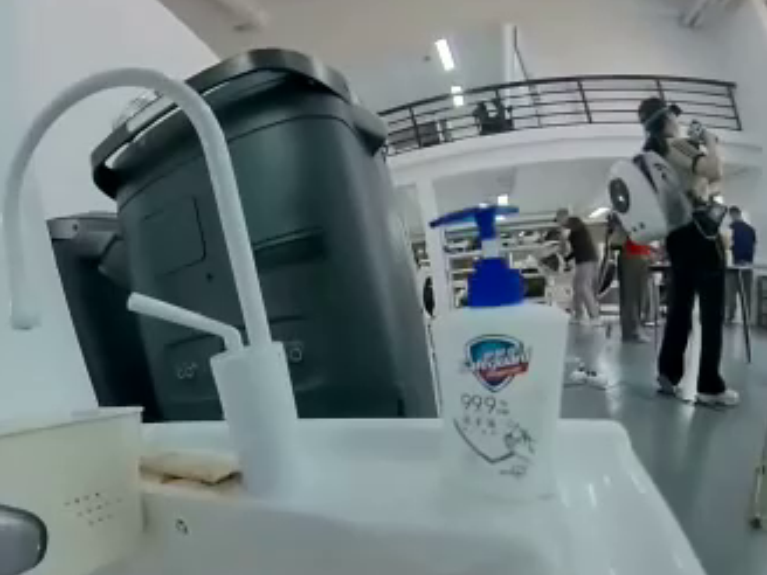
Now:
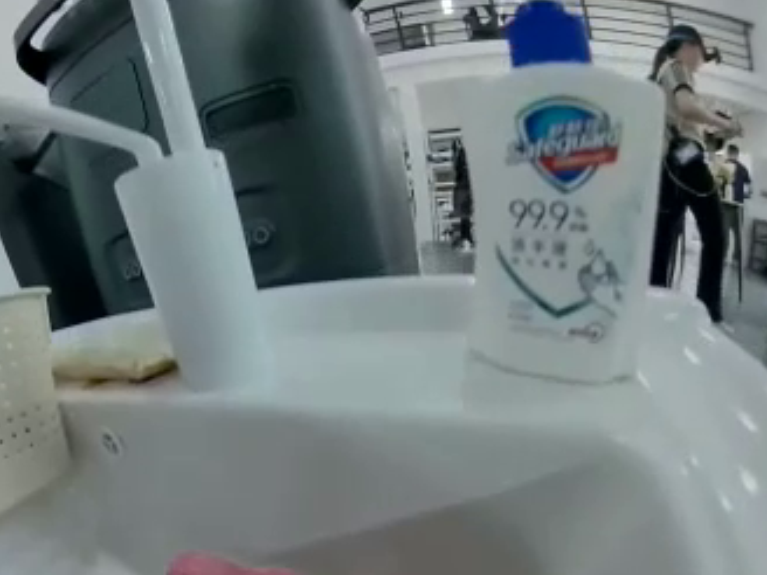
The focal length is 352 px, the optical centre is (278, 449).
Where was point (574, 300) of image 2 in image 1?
[502, 453]
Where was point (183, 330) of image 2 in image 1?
[249, 457]
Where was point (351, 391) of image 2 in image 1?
[361, 506]
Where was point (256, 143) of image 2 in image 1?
[294, 278]
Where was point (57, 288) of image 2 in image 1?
[112, 374]
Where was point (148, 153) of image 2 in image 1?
[232, 339]
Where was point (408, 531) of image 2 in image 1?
out of view
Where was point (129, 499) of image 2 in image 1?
[191, 570]
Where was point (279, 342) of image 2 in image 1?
[313, 461]
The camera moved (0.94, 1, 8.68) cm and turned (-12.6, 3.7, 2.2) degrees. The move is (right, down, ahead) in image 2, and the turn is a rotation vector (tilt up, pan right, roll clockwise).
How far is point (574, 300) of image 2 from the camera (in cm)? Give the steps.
Same point in image 1: (502, 453)
Lens distortion: too large to triangulate
Depth by eye ≈ 9.9 cm
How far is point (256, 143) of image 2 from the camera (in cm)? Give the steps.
Same point in image 1: (294, 278)
Lens distortion: too large to triangulate
Depth by eye ≈ 36.0 cm
